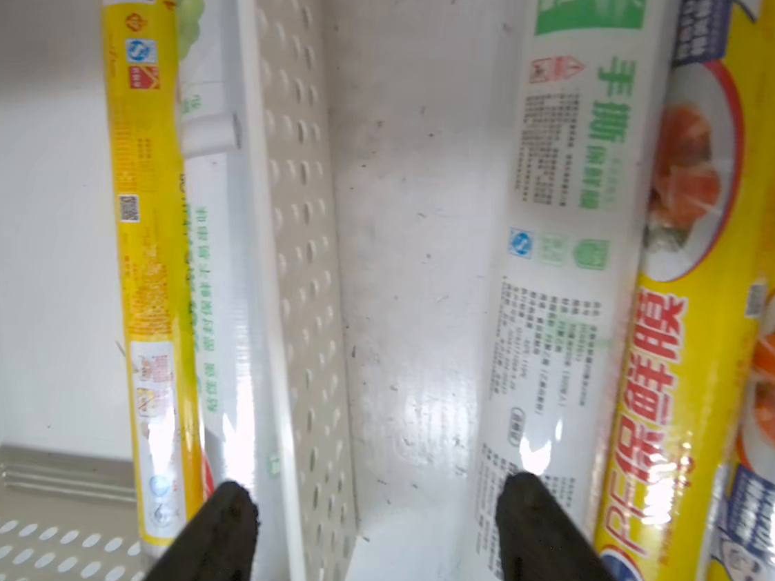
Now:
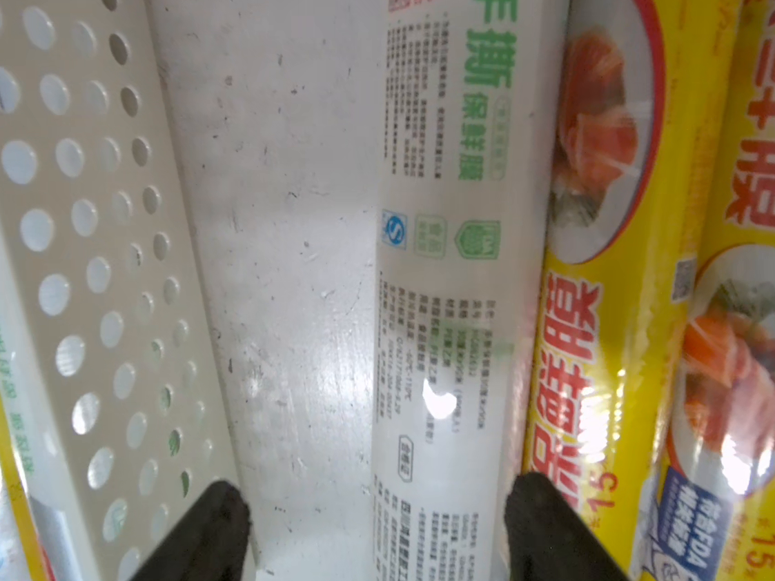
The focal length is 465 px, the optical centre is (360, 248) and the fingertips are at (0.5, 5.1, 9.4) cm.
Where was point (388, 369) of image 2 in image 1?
[506, 353]
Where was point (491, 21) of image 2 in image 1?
[612, 95]
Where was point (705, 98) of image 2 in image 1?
out of view
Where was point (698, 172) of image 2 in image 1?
[770, 216]
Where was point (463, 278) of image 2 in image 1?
[577, 283]
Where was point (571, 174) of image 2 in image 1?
[664, 211]
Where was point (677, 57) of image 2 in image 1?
[754, 128]
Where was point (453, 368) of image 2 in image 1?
[563, 354]
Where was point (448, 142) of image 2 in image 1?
[572, 180]
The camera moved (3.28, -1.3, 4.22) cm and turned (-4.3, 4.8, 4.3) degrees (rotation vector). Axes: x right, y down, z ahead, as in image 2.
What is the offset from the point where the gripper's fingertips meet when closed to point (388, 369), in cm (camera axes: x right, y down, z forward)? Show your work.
Same point in image 1: (506, 353)
Lens distortion: small
Without the rotation = (506, 353) rotated by (4.3, -4.8, -4.3) degrees = (468, 306)
Disparity in x = 468 − 388 = 80 px
Pixels from centre = 468 − 360 = 108 px
Depth = (focal length × move right − pixels from centre × move ahead) ÷ disparity = (465 × 3.28 − 108 × 4.22) ÷ 80 = (1525.2 − 455.76) ÷ 80 = 1069.44 ÷ 80 = 13.4 cm
Right of the camera ≈ 0.8 cm
Down from the camera ≈ 3.3 cm
Offset = (right, down, depth) − fingertips = (0.8, 3.3, 13.4) − (0.5, 5.1, 9.4) = (0.3, -1.8, 4.0) cm
Between the fingers? no
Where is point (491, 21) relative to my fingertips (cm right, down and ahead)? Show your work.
Same point in image 1: (612, 95)
Lens distortion: small
Without the rotation = (612, 95) rotated by (4.3, -4.8, -4.3) degrees = (557, 45)
Disparity in x = 557 − 491 = 66 px
Pixels from centre = 557 − 360 = 197 px
Depth = (focal length × move right − pixels from centre × move ahead) ÷ disparity = (465 × 3.28 − 197 × 4.22) ÷ 66 = (1525.2 − 831.34) ÷ 66 = 693.86 ÷ 66 = 10.5 cm
Right of the camera ≈ 3.0 cm
Down from the camera ≈ -4.8 cm
Offset = (right, down, depth) − fingertips = (3.0, -4.8, 10.5) − (0.5, 5.1, 9.4) = (2.5, -9.9, 1.1) cm
Between the fingers? no
